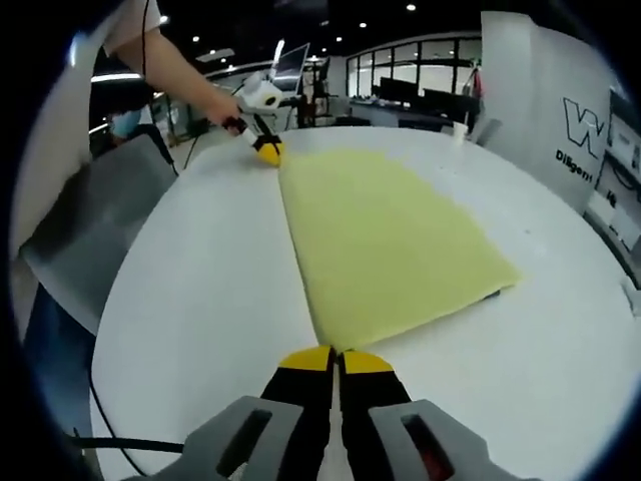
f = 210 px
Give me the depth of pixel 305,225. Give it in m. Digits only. 0.220
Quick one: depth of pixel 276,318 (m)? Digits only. 0.146
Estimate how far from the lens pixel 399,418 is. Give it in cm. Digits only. 4.7
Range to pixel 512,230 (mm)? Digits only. 232
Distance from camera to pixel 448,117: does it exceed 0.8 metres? Yep.
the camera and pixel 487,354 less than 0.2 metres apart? Yep.
